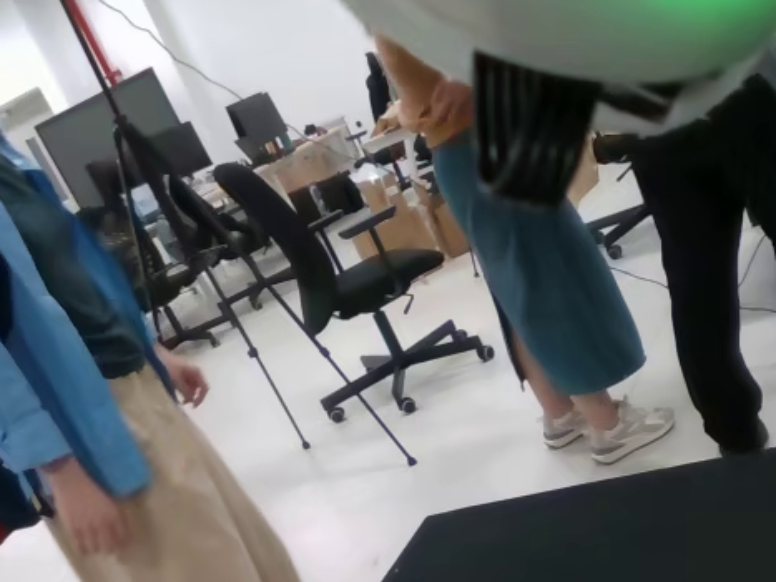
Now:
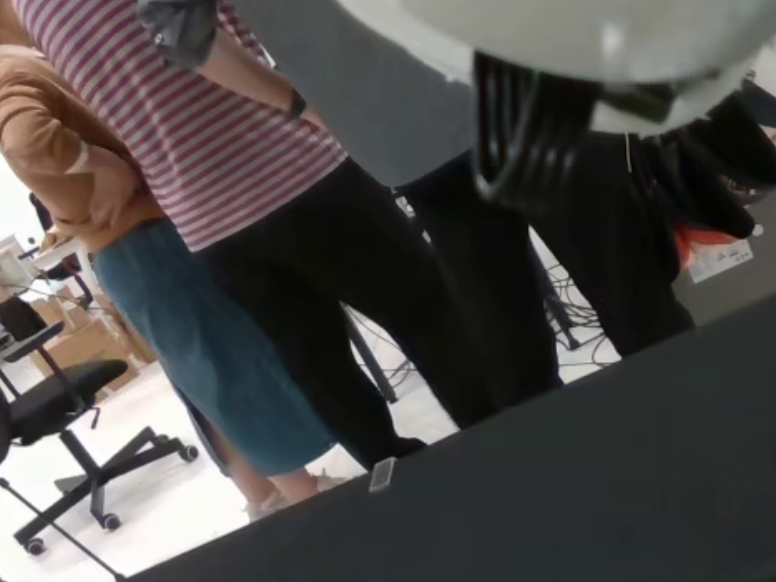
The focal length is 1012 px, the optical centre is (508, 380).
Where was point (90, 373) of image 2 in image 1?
[410, 260]
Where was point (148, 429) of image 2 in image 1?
[450, 323]
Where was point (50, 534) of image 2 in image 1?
[352, 405]
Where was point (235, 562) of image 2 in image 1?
[643, 513]
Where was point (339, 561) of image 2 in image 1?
out of view
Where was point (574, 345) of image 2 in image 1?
out of view
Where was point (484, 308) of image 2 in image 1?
out of view
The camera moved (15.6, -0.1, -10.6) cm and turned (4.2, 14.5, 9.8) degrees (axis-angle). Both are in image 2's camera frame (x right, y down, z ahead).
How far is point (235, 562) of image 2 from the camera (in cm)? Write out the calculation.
In image 1: (643, 513)
Lens distortion: small
Without the rotation = (643, 513) rotated by (-4.2, -14.5, -9.8) degrees = (414, 585)
Disparity in x = 414 - 235 = 179 px
Pixels from centre = 414 - 508 = -94 px
Depth = (focal length * move right - pixels from centre * move ahead) / disparity = (1012 * 15.6 - (-94) * (-10.6)) / 179 = (15787.2 - 996.4) / 179 = 14790.8 / 179 = 82.6 cm
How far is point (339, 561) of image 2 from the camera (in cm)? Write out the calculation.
In image 1: out of view, so can't triangulate
Depth by eye: about 74.6 cm
